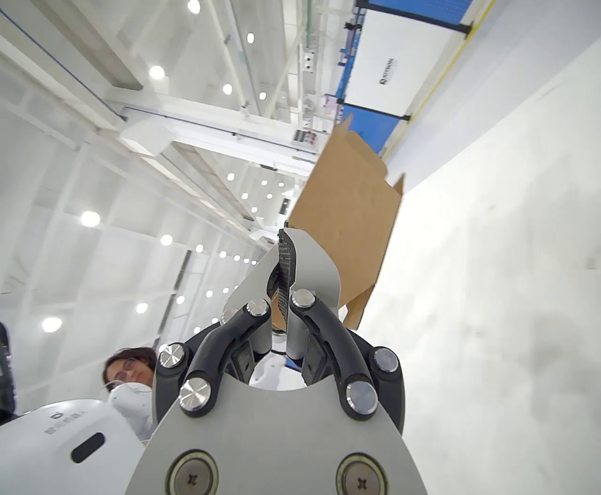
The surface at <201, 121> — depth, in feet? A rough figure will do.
Estimated at 10 ft.
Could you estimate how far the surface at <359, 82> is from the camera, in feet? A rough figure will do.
Somewhere near 9 ft.
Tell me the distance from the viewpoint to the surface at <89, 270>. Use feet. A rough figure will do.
10 ft, roughly.
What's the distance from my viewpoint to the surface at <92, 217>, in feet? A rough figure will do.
Somewhere near 10 ft.
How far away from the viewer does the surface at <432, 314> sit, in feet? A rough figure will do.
The depth is 1 ft.
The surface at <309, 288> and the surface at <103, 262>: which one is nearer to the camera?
It looks like the surface at <309, 288> is nearer.
